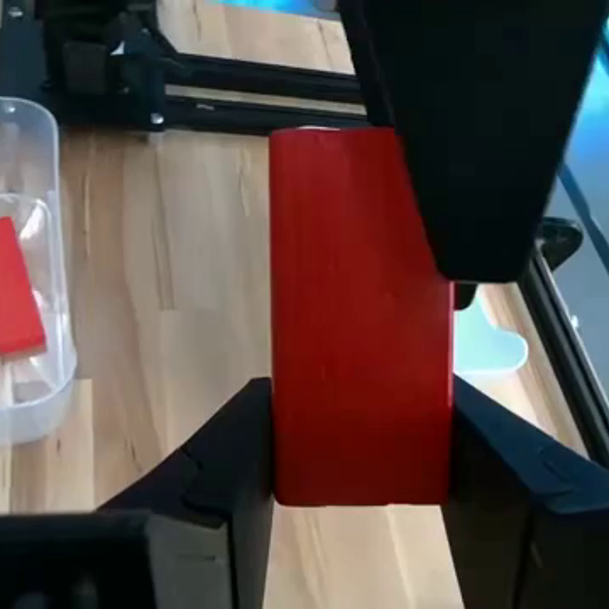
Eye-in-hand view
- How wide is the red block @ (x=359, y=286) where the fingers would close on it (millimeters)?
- Roughly 29 mm
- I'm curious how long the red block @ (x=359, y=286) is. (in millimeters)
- Roughly 60 mm
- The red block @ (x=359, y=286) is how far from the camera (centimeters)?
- Roughly 8.9 cm
